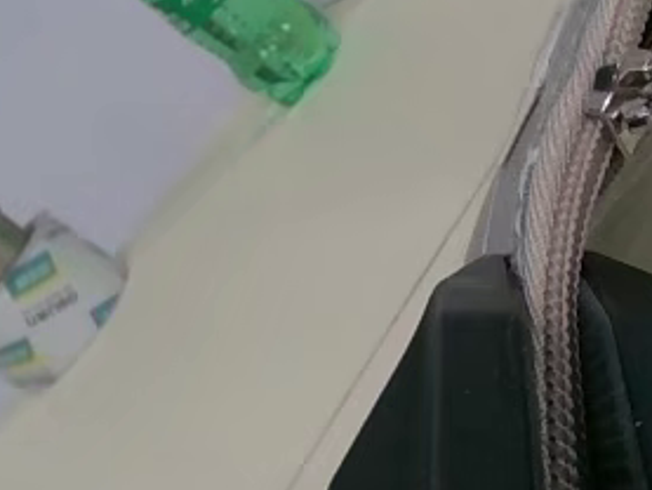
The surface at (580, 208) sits 3.3 in from the camera.
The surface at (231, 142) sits 22.5 in from the camera.
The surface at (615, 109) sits 3.4 in from the camera.
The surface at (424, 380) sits 2.8 in from the camera.
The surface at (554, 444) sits 2.9 in from the camera.
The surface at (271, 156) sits 19.3 in from the camera.
